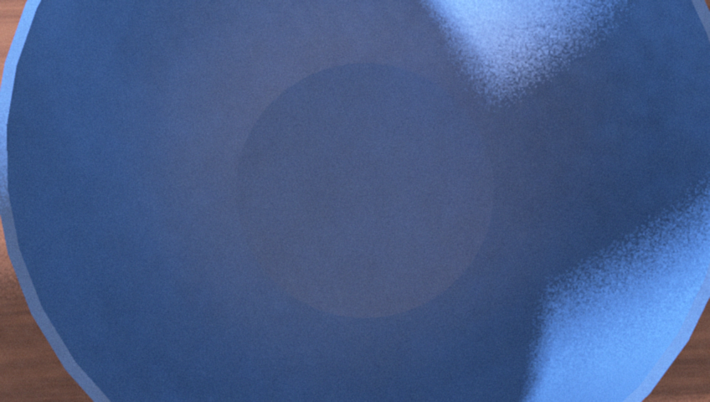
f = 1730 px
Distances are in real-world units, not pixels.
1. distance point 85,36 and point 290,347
10.4 cm
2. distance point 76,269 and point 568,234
13.7 cm
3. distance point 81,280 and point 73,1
7.3 cm
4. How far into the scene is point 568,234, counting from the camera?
48.7 cm
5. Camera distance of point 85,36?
46.3 cm
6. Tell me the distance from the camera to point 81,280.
45.5 cm
